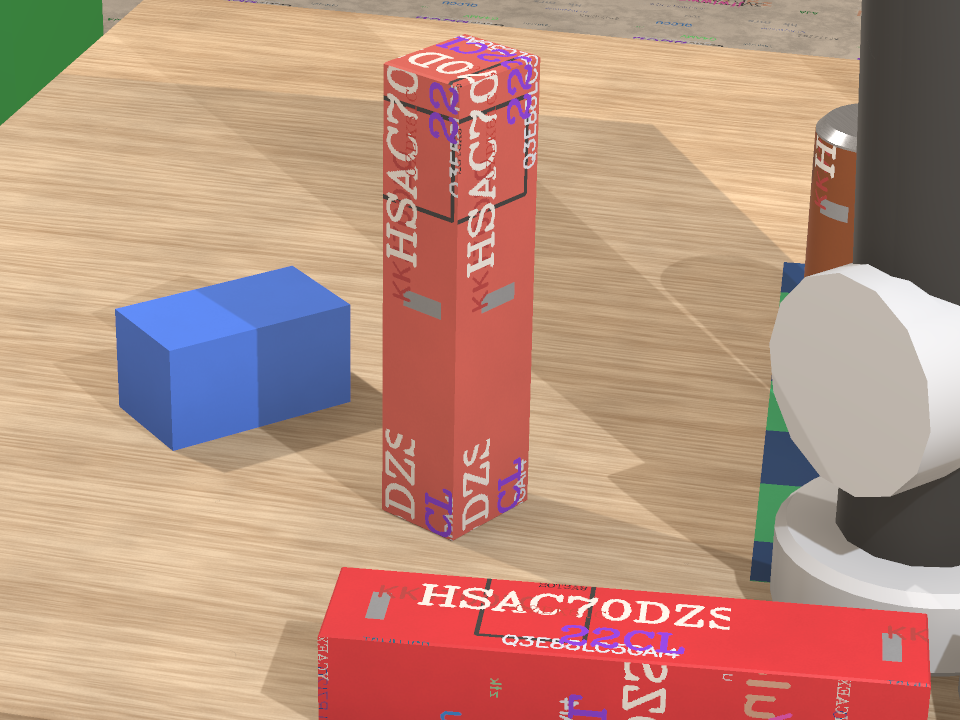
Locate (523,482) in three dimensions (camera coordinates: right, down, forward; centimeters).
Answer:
(1.8, 5.0, 109.1)

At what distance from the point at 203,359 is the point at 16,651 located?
0.596 feet

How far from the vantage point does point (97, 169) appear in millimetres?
1417

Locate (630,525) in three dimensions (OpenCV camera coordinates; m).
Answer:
(0.061, 0.067, 1.081)

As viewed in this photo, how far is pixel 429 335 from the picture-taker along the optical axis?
3.400 feet

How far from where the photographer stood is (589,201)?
1.390 m

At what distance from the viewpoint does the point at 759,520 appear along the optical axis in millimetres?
1086

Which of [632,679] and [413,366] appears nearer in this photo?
[632,679]

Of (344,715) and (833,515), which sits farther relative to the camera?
(833,515)

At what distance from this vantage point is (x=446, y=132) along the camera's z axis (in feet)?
3.264

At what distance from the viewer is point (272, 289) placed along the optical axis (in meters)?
1.169

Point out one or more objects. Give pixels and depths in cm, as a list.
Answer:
- box (458, 281): 101.8 cm

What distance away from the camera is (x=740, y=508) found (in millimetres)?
1096

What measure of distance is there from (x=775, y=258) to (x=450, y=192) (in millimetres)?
360

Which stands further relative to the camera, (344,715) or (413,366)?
(413,366)

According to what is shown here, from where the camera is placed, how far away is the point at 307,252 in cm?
132.4

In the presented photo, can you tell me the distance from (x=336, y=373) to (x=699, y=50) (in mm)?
519

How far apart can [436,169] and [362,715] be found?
8.15 inches
